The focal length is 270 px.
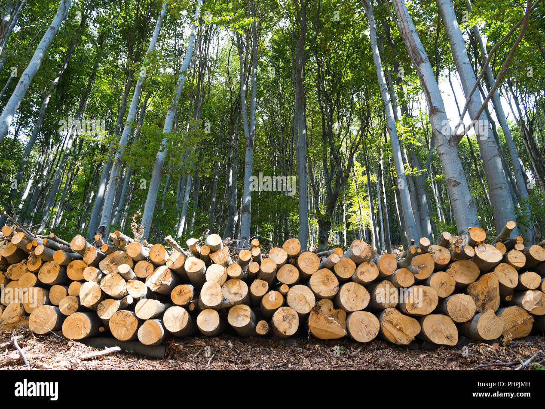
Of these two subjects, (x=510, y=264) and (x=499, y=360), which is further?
(x=510, y=264)

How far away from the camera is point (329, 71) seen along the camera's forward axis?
37.5ft

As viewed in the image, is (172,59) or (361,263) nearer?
(361,263)

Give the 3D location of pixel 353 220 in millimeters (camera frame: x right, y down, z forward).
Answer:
(7161, 1402, 23829)

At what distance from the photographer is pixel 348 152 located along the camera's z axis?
22814mm

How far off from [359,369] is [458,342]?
1246 millimetres

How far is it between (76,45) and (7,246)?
1293 cm

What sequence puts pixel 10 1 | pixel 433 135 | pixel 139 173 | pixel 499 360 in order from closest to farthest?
pixel 499 360 < pixel 433 135 < pixel 10 1 < pixel 139 173

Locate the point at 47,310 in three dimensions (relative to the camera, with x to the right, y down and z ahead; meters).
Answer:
(-2.59, 1.22, 3.12)

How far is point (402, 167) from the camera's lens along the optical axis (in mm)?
6887

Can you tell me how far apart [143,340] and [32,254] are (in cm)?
196

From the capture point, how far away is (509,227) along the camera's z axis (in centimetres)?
303

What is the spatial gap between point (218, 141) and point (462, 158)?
22389mm

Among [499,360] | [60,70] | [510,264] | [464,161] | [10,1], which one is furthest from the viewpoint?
[464,161]

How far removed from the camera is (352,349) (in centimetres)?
292

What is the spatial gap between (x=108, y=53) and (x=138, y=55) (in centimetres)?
440

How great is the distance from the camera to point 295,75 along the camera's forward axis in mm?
9368

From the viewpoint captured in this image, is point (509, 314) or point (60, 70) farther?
point (60, 70)

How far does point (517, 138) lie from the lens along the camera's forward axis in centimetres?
2282

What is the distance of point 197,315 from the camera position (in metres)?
3.16

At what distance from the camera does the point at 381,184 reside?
60.2 feet

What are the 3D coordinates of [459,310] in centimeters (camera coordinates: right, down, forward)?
(202, 114, 293)

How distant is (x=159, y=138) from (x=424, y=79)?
5.94 meters
